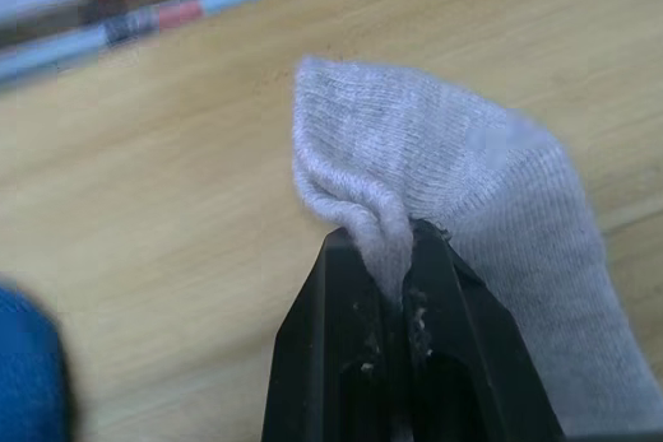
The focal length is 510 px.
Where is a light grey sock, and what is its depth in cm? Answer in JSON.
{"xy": [395, 145], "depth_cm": 10.5}
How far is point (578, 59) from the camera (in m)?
0.134
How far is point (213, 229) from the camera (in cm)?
12.3
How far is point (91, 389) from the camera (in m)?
0.111
